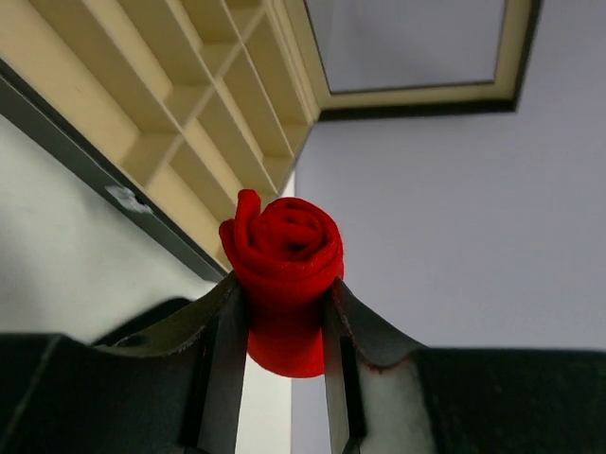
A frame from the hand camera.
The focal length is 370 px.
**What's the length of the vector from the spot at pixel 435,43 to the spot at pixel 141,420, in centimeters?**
47.4 centimeters.

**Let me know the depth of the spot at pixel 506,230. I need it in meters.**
0.467 meters.

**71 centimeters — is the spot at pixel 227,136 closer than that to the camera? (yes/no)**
Yes.

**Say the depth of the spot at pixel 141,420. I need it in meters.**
0.030 meters.

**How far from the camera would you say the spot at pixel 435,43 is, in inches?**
16.3 inches.

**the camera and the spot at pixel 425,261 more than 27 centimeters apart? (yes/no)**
Yes.

